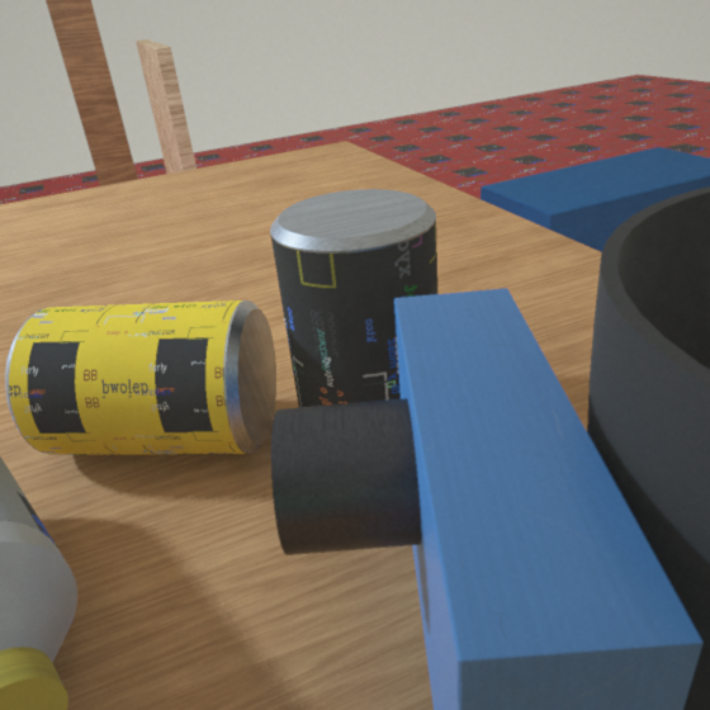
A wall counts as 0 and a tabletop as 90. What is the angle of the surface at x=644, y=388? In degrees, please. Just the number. 0
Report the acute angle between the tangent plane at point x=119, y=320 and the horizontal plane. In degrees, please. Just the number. 10
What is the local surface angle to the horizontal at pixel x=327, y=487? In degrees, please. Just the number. 56
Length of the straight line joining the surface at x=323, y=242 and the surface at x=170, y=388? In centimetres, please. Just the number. 9
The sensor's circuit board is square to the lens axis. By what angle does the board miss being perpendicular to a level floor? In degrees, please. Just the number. 30
